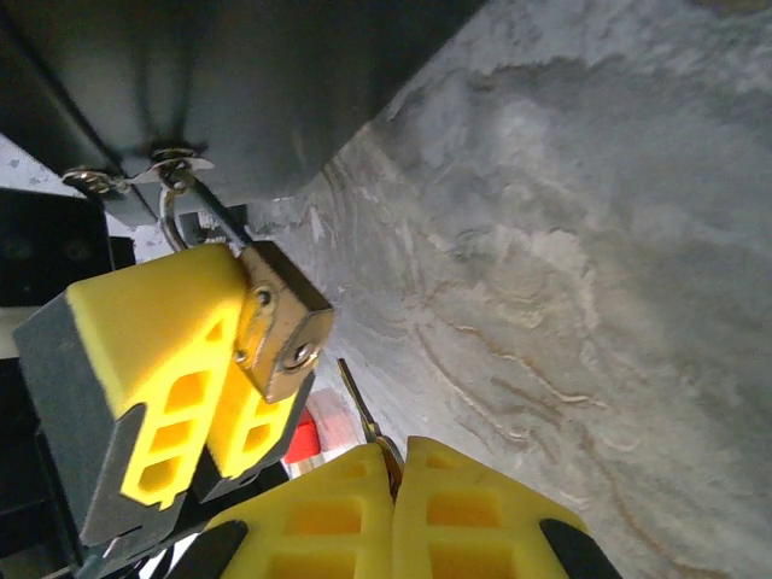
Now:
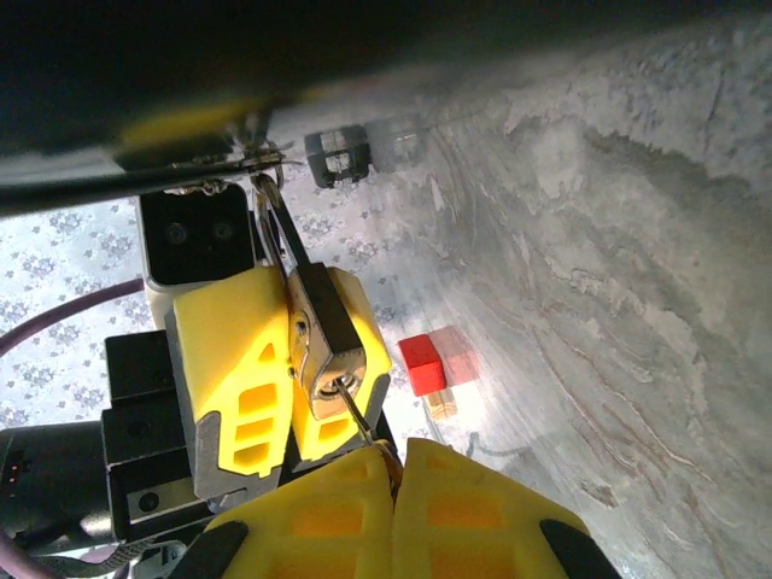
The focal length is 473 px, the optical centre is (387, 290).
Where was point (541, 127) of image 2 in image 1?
[424, 96]
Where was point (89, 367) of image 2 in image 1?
out of view
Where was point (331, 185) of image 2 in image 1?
[201, 241]
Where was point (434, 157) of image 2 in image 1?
[316, 183]
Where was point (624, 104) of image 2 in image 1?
[505, 33]
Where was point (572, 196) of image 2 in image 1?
[456, 154]
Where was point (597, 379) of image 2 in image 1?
[485, 350]
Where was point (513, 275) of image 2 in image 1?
[395, 276]
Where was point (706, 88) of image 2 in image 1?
out of view
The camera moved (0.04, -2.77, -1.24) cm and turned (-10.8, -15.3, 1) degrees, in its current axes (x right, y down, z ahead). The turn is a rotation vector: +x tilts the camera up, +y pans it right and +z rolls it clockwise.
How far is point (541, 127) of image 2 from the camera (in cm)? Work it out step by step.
In image 1: (424, 96)
Lens distortion: small
Without the rotation = (424, 96) rotated by (10.8, 15.3, -1) degrees = (564, -38)
Parallax in y = -38 - 127 = -165 px
Pixels from centre = -38 - 290 = -328 px
Depth = (focal length * move down - pixels from centre * move ahead) / parallax = (473 * (-2.77) - (-328) * (-1.24)) / (-165) = (-1310.21 - 406.72) / (-165) = -1716.93 / (-165) = 10.4 cm
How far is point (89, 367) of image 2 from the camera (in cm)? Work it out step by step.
In image 1: out of view, so can't triangulate
Depth ~ 79.3 cm
